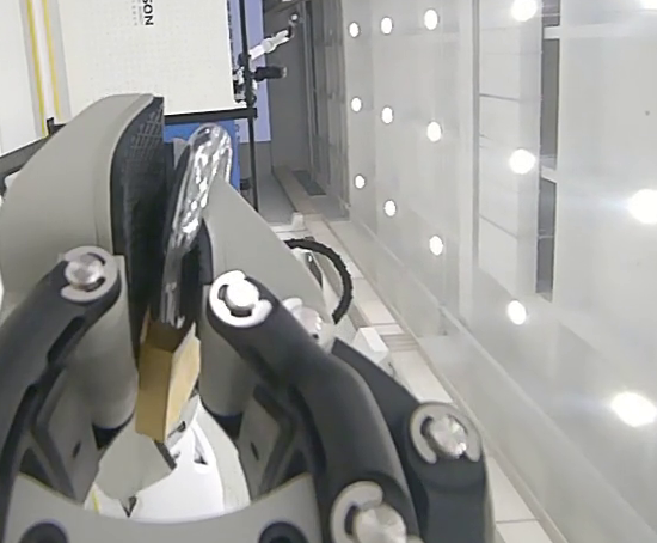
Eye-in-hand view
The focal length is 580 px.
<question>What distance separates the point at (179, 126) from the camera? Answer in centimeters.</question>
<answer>about 310.2 cm</answer>
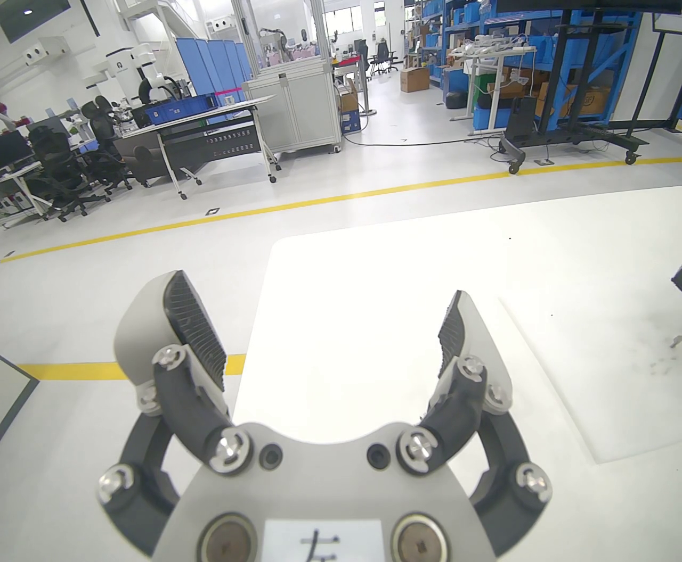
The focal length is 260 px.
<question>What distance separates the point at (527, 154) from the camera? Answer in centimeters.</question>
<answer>about 219.8 cm</answer>
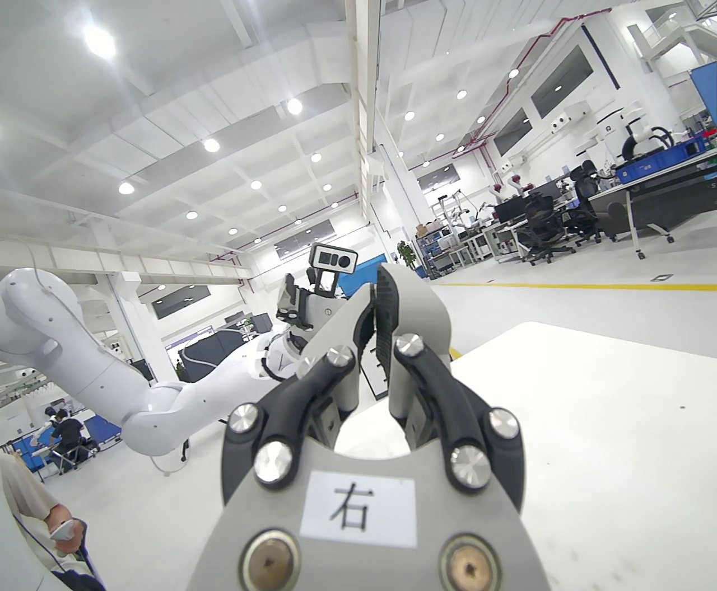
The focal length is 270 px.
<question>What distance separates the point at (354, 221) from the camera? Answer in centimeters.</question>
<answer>about 712.7 cm</answer>
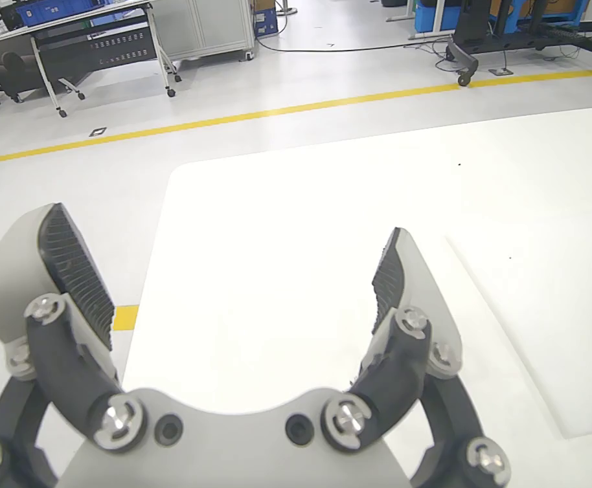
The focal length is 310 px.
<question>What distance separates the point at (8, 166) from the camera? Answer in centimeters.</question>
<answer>about 191.3 cm</answer>
